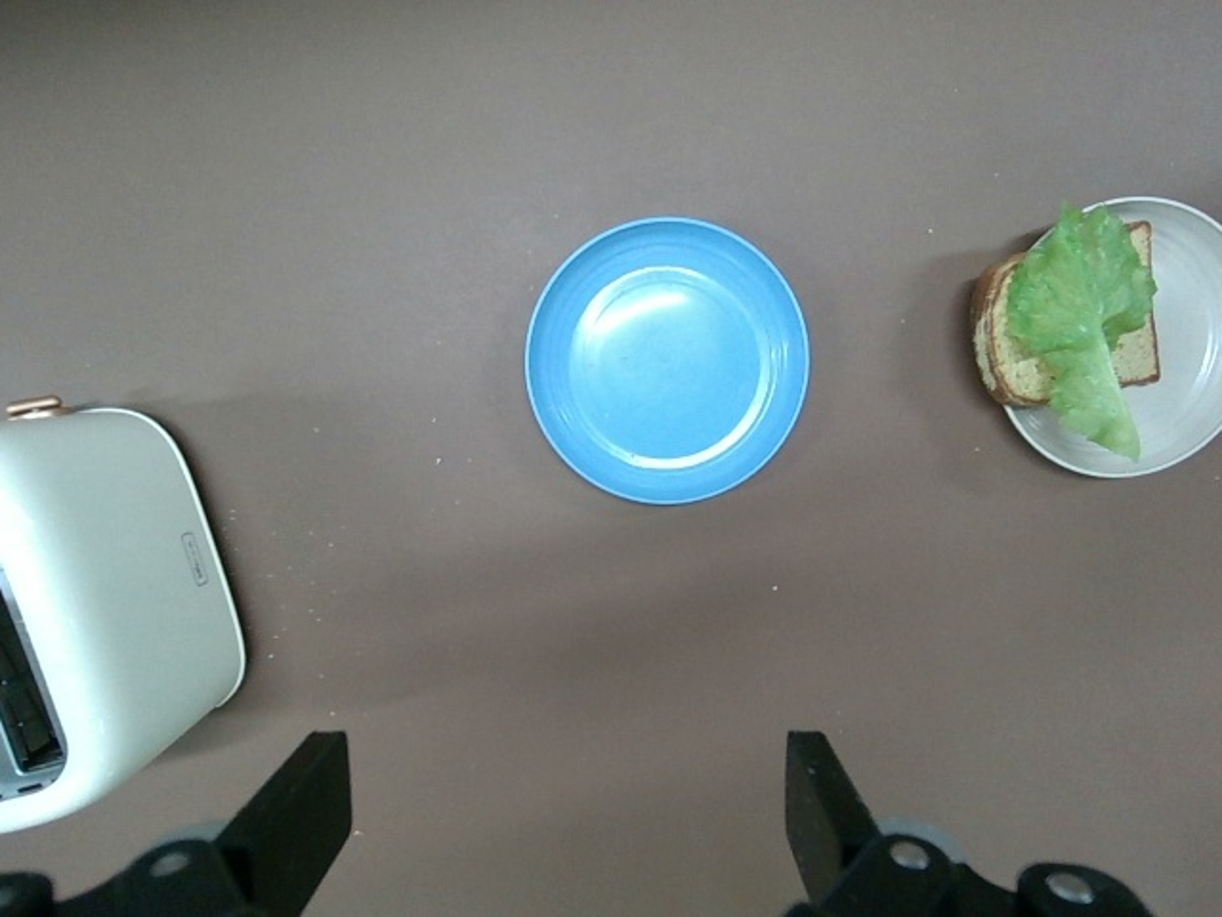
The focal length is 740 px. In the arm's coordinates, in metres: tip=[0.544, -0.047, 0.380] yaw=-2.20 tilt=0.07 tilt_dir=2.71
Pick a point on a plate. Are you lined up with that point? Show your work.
Plate: pixel (669, 348)
Where the gripper would land: (595, 473)
Error right in the image ≈ 0.054 m
Error up in the image ≈ 0.087 m
Image right, in the arm's axes = (cos(yaw), sin(yaw)) = (cos(-2.20), sin(-2.20)) = (-0.589, -0.808)
Image up, in the arm's axes = (-sin(yaw), cos(yaw)) = (0.808, -0.589)
Move = error right * image right + error up * image up = 0.054 * (-0.589, -0.808) + 0.087 * (0.808, -0.589) = (0.038, -0.095) m
Goal = tip + move = (0.544, -0.047) + (0.038, -0.095) = (0.582, -0.142) m
Distance to move = sqrt(0.038^2 + (-0.095)^2) = 0.102 m
Lined up (within 0.02 m)? 0.102 >= 0.02, so no
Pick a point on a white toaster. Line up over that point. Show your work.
White toaster: pixel (121, 635)
Where the gripper would land: (595, 473)
Error right in the image ≈ -0.270 m
Error up in the image ≈ -0.068 m
Image right, in the arm's axes = (cos(yaw), sin(yaw)) = (cos(-2.20), sin(-2.20)) = (-0.589, -0.808)
Image up, in the arm's axes = (-sin(yaw), cos(yaw)) = (0.808, -0.589)
Move = error right * image right + error up * image up = -0.270 * (-0.589, -0.808) + (-0.068) * (0.808, -0.589) = (0.104, 0.258) m
Goal = tip + move = (0.544, -0.047) + (0.104, 0.258) = (0.648, 0.211) m
Distance to move = sqrt(0.104^2 + 0.258^2) = 0.278 m
Lined up to begin with (within 0.02 m)? 0.278 >= 0.02, so no
